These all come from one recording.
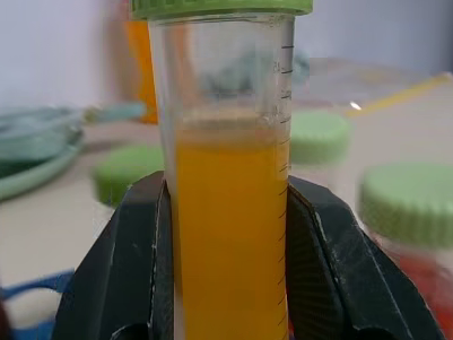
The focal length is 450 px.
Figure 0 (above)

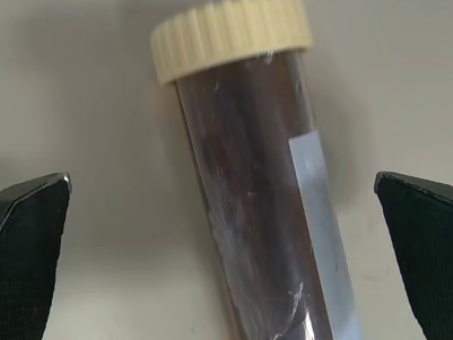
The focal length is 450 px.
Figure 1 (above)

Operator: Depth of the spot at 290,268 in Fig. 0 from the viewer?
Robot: Approximately 8.8 cm.
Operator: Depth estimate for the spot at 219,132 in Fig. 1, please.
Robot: Approximately 9.7 cm.
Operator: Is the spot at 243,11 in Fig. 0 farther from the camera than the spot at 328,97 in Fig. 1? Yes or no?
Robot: No.
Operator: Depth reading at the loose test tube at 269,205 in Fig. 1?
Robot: Approximately 9.7 cm.
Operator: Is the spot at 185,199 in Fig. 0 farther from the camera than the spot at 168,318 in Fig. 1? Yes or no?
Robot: No.
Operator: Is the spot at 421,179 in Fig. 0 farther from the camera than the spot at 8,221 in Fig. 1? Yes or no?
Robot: Yes.
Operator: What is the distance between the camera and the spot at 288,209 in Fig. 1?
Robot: Approximately 9.8 cm.
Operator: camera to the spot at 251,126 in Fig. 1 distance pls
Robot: Approximately 9.6 cm.
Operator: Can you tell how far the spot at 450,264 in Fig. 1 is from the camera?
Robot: Approximately 7.9 cm.
